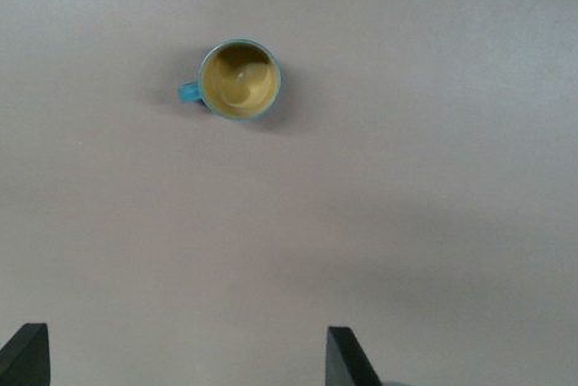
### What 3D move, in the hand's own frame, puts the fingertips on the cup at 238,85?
right by 3.2 cm, up by 10.6 cm and forward by 42.4 cm

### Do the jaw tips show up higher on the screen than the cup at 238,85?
no

